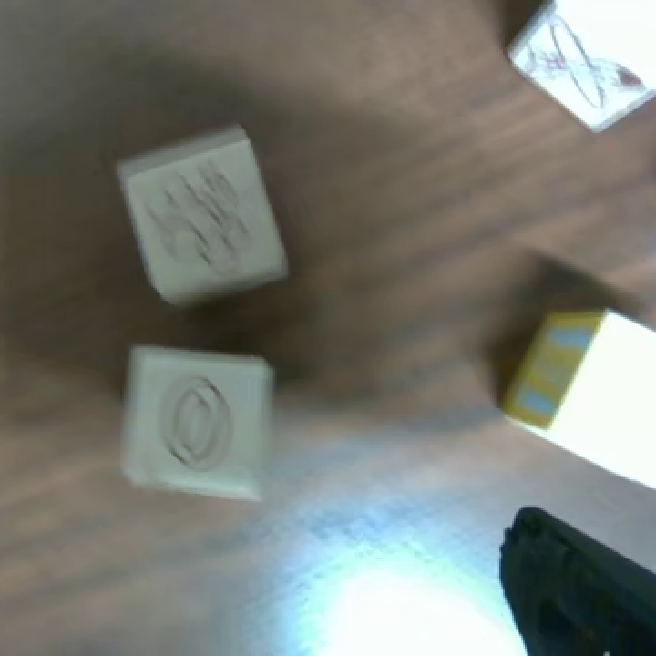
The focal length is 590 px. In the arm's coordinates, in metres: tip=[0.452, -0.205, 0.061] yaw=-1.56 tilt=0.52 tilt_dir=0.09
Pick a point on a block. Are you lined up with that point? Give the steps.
Block: pixel (620, 394)
Going straight down, the gripper lands at: (242, 497)
Offset right in the picture ~ 0.082 m
Offset up in the picture ~ 0.022 m
Picture right, in the arm's axes = (cos(yaw), sin(yaw)) = (cos(-1.56), sin(-1.56)) = (0.011, -1.000)
Picture up, in the arm's axes = (-sin(yaw), cos(yaw)) = (1.000, 0.011)
Move = offset right * picture right + offset up * picture up = 0.082 * (0.011, -1.000) + 0.022 * (1.000, 0.011) = (0.023, -0.082) m
Target = tip + move = (0.452, -0.205) + (0.023, -0.082) = (0.475, -0.287) m
Length of the move = sqrt(0.023**2 + (-0.082)**2) = 0.085 m
Lined up (within 0.02 m)? 0.085 >= 0.02, so no
